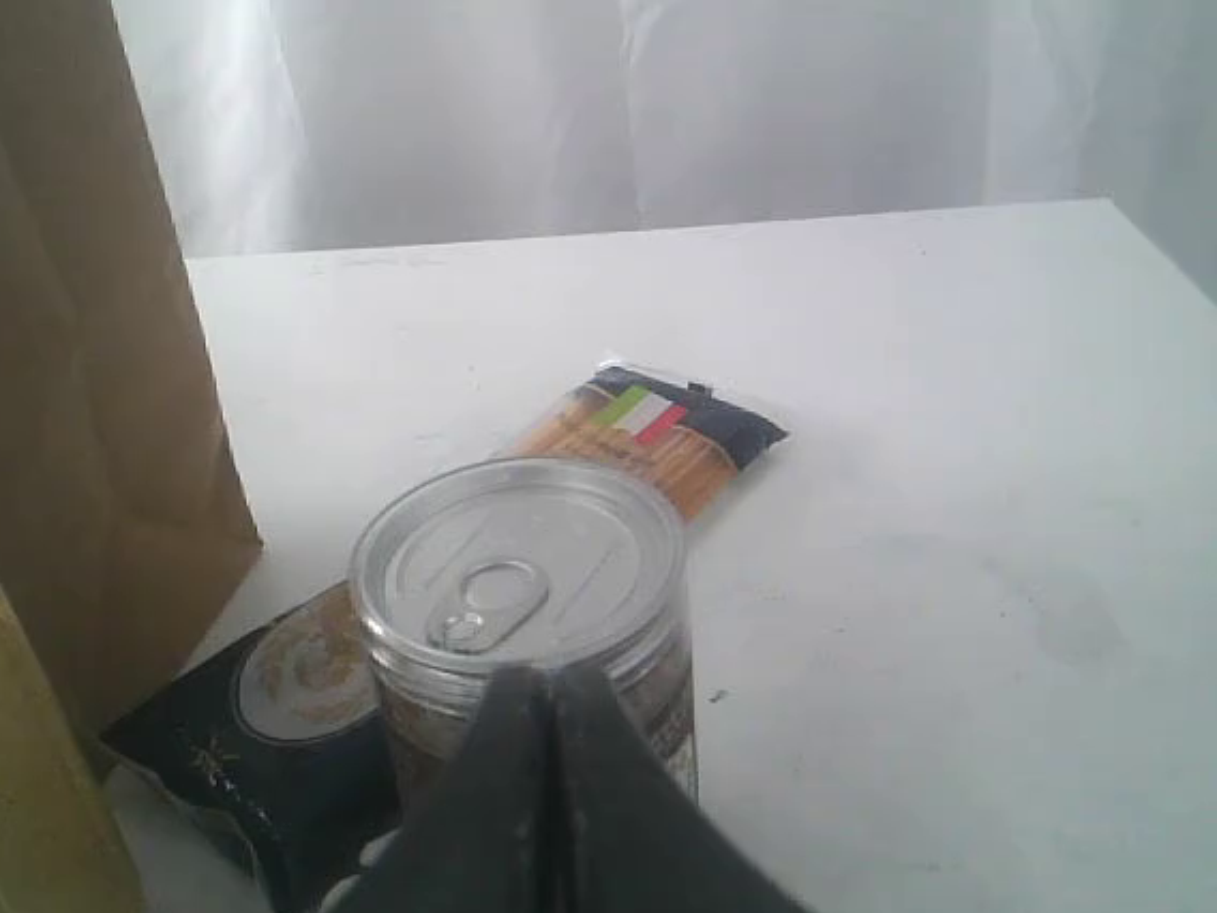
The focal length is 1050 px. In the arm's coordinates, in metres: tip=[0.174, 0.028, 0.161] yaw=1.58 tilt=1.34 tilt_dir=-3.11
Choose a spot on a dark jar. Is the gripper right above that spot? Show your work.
Dark jar: pixel (521, 590)
Spot straight below the gripper: below the picture
Offset right in the picture ≈ -0.006 m
Offset up in the picture ≈ 0.096 m
Picture right, in the arm's axes = (cos(yaw), sin(yaw)) = (cos(1.58), sin(1.58)) = (-0.009, 1.000)
Picture up, in the arm's axes = (-sin(yaw), cos(yaw)) = (-1.000, -0.009)
Move = offset right × picture right + offset up × picture up = -0.006 × (-0.009, 1.000) + 0.096 × (-1.000, -0.009) = (-0.096, -0.007) m
Target = tip + move = (0.174, 0.028) + (-0.096, -0.007) = (0.078, 0.021) m
Length of the move = √((-0.096)² + (-0.007)²) = 0.096 m
Lined up (within 0.02 m)? 0.096 ≥ 0.02, so no
